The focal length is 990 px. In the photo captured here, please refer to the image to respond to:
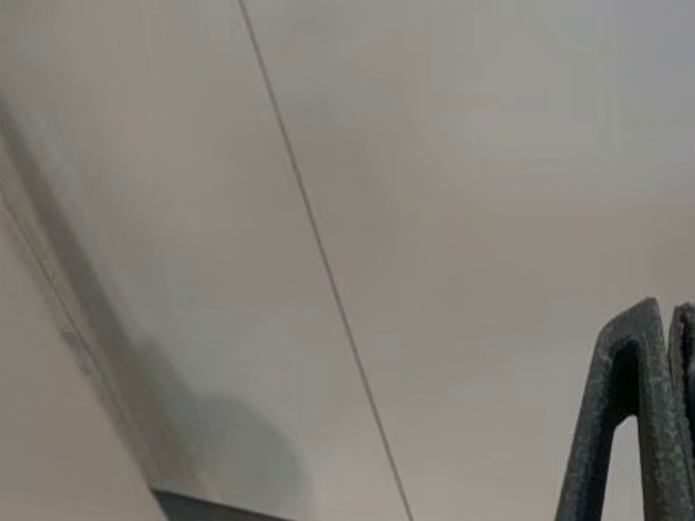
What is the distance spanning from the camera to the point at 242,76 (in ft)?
2.35

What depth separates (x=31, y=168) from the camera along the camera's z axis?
0.90 meters

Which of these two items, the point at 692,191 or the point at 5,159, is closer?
the point at 692,191

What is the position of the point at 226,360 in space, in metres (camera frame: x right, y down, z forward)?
(-0.101, 0.089, 0.928)

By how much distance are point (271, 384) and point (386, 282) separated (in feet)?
0.68

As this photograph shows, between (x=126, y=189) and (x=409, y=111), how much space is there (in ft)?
0.95

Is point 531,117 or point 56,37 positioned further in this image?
point 56,37

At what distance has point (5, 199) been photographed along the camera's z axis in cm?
94.5

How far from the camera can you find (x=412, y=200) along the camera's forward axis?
70.0 cm

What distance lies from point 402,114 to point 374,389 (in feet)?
0.90

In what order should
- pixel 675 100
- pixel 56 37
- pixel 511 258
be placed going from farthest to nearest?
pixel 56 37 > pixel 511 258 > pixel 675 100

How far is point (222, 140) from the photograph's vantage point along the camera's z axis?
76.5cm

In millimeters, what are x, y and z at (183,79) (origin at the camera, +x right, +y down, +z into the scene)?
(-105, -123, 749)

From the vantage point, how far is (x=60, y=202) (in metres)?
0.91

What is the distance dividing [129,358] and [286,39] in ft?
1.43

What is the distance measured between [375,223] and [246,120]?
4.36 inches

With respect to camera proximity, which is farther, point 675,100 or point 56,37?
point 56,37

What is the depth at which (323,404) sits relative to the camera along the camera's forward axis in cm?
89.9

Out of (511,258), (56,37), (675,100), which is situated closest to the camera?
(675,100)

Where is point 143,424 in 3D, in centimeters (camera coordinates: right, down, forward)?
(-19.8, 16.7, 107.2)

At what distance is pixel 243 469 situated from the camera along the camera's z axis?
40.78 inches

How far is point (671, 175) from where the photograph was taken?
1.897ft

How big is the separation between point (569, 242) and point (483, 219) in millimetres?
62
